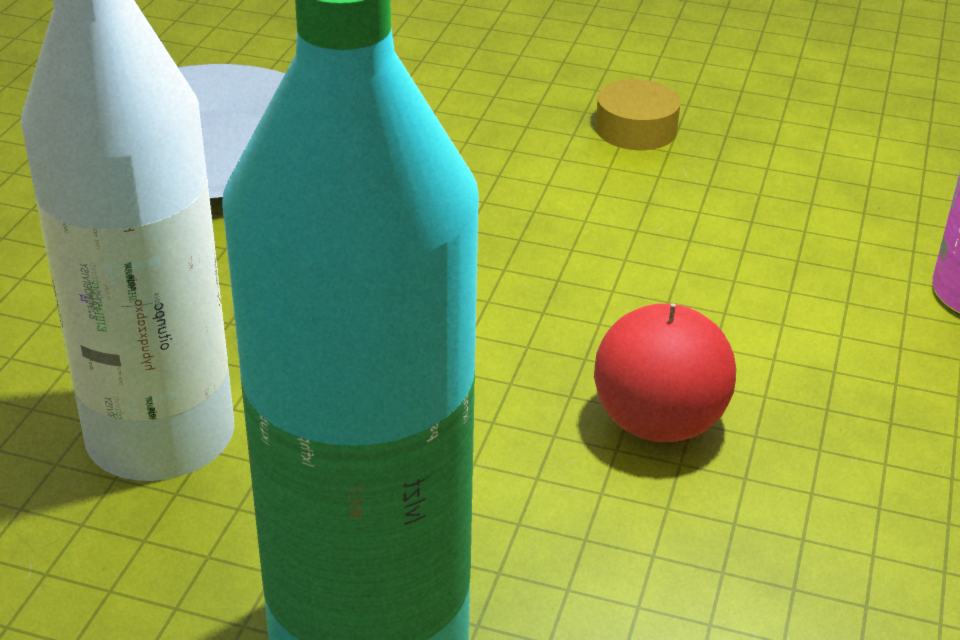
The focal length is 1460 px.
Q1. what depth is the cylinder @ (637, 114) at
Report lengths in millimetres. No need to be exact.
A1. 971 mm

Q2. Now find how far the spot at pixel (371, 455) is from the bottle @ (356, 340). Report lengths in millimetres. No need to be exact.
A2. 53 mm

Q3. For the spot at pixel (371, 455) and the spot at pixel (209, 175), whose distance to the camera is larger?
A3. The spot at pixel (209, 175)

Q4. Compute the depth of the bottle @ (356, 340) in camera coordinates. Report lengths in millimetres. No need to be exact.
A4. 489 mm

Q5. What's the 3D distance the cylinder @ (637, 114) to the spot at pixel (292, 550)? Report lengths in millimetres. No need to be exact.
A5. 499 mm

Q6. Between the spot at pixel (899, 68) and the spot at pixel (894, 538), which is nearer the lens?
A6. The spot at pixel (894, 538)

